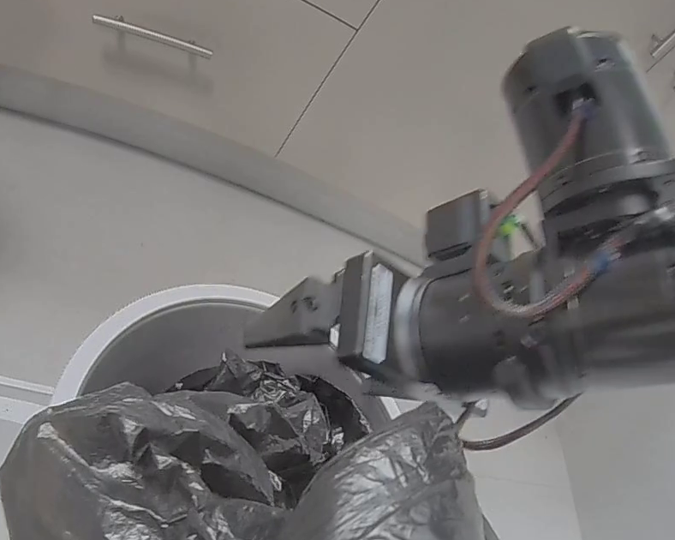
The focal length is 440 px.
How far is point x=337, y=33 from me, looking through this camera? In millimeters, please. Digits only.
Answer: 569
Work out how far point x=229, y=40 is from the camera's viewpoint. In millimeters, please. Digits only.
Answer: 555
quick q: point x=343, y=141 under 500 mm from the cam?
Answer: No
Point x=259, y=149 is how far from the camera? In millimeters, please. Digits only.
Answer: 683
